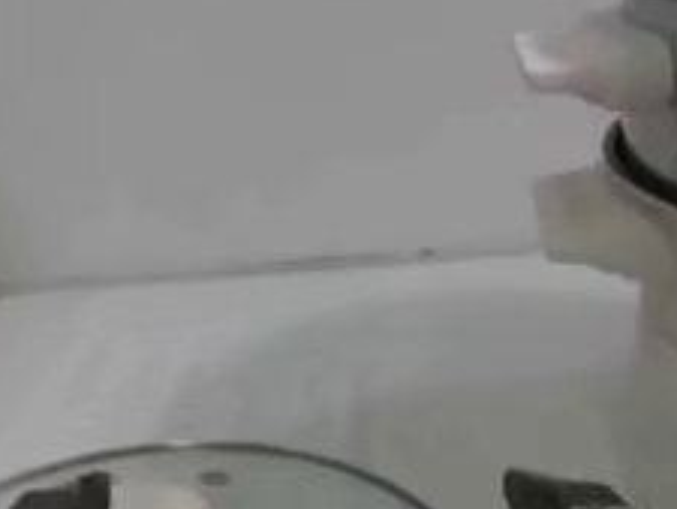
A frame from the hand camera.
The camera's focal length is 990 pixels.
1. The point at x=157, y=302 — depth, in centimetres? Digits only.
67.5
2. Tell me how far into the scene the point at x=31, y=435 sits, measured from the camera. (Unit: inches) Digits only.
20.4
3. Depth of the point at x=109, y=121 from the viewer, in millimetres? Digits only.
685
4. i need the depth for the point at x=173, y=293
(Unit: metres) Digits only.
0.691
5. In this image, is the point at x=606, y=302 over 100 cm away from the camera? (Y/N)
N
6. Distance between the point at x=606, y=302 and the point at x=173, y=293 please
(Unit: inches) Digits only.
11.4
